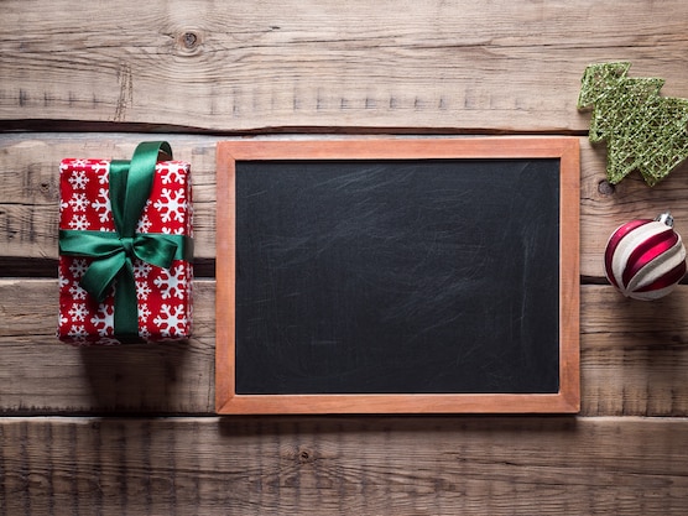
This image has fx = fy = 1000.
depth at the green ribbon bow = 81.4 cm
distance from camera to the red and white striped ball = 79.2 cm
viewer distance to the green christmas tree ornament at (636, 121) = 84.0 cm
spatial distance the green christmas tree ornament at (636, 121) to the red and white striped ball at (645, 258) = 12.4 cm
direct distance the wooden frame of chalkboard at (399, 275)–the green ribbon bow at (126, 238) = 22.6 cm
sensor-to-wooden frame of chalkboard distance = 85.0 cm
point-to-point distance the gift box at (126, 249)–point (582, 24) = 42.6 cm
